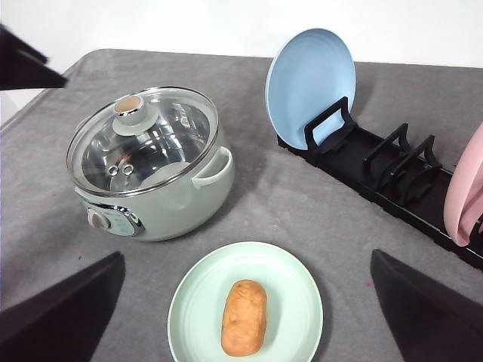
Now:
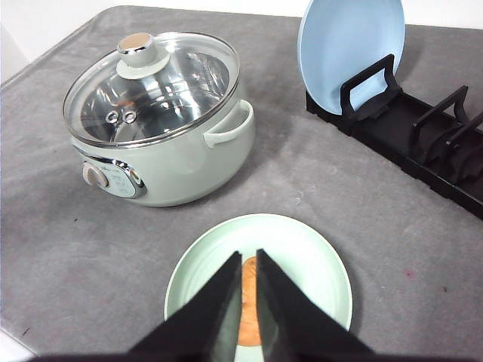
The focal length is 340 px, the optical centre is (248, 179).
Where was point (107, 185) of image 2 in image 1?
[109, 227]
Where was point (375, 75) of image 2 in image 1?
[333, 114]
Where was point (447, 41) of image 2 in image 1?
[395, 76]
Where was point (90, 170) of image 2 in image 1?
[94, 216]
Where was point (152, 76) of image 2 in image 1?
[144, 132]
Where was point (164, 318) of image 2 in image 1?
[168, 340]
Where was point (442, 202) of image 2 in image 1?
[393, 221]
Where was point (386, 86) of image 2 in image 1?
[343, 122]
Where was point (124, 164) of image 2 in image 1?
[124, 208]
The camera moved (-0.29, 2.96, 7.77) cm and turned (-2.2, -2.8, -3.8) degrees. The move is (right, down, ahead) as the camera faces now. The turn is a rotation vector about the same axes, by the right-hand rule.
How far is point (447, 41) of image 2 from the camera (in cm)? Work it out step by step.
Same point in image 1: (395, 76)
Lens distortion: small
Without the rotation = (395, 76) rotated by (2.2, 2.8, 3.8) degrees = (424, 70)
Parallax in y = 70 - 41 = 29 px
Pixels from centre = 70 - 179 = -109 px
Depth = (focal length · move down - pixels from centre · move ahead) / parallax = (340 · 2.96 - (-109) · 7.77) / 29 = (1006.4 - (-846.93)) / 29 = 1853.33 / 29 = 63.9 cm
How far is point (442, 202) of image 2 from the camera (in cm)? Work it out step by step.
Same point in image 1: (393, 221)
Lens distortion: small
Without the rotation = (393, 221) rotated by (2.2, 2.8, 3.8) degrees = (410, 219)
Parallax in x = 410 - 442 = -32 px
Pixels from centre = 410 - 248 = 162 px
Depth = (focal length · move right - pixels from centre · move ahead) / parallax = (340 · (-0.29) - 162 · 7.77) / (-32) = (-98.6 - 1258.74) / (-32) = -1357.34 / (-32) = 42.4 cm
